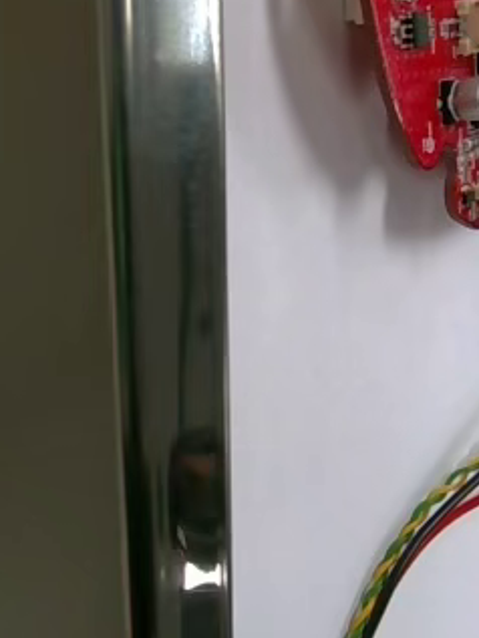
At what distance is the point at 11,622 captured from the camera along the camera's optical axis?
127 millimetres

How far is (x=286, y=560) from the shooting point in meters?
0.168

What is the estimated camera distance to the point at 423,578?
0.206m

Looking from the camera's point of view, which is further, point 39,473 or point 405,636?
point 405,636

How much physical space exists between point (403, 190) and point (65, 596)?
0.112m

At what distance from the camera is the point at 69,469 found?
0.129 meters

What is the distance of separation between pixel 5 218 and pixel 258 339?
5.8 centimetres

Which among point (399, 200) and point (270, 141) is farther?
point (399, 200)

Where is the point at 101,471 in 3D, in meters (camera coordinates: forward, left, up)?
(0.133, 0.023, -0.025)

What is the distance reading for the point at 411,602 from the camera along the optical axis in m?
0.204

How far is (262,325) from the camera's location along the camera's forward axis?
15.5 centimetres

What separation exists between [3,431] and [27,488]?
1.1 centimetres

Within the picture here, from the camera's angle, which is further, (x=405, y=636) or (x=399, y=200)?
(x=405, y=636)

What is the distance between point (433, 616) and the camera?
21.3 cm

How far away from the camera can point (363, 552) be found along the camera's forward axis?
18.6cm

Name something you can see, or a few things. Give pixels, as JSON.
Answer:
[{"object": "red-and-yellow cable", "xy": [449, 514]}]

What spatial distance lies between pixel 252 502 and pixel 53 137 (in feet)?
0.266

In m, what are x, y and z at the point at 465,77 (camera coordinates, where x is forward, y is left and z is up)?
(0.171, -0.048, 0.052)
